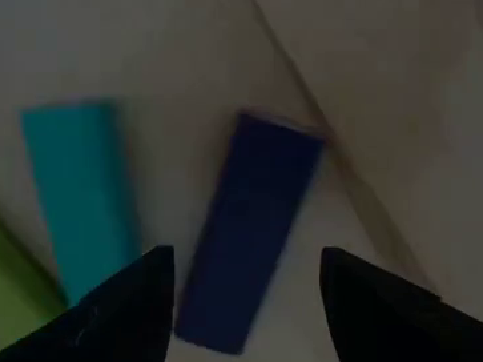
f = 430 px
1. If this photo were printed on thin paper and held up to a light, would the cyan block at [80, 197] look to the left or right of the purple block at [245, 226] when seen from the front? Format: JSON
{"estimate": "left"}
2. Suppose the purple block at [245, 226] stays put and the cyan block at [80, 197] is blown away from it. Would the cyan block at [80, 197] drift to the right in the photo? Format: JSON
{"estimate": "no"}
